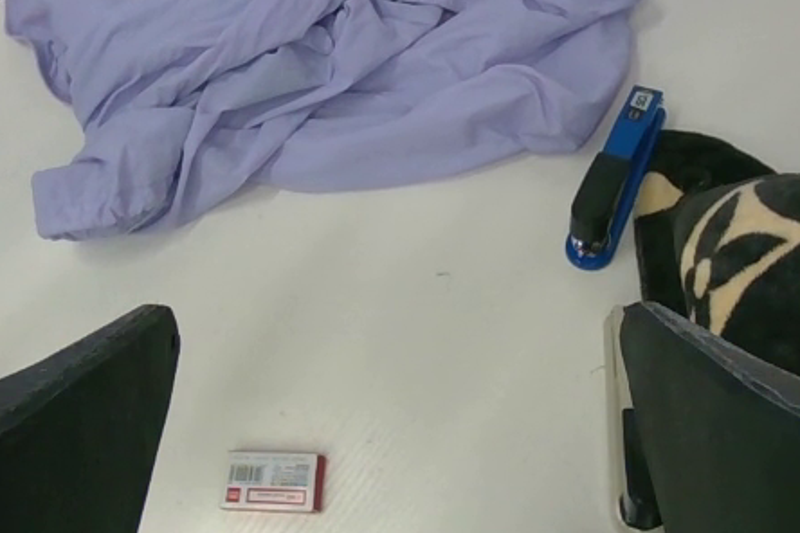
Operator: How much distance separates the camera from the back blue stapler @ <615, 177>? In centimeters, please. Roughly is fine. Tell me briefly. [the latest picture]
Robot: Somewhere near 55 centimeters.
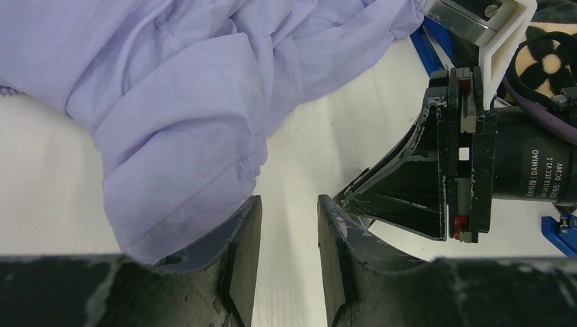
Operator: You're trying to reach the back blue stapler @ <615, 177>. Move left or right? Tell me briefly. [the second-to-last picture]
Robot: My answer: right.
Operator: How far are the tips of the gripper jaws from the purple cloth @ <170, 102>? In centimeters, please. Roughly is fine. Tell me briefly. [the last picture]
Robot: It measures 9 centimeters.
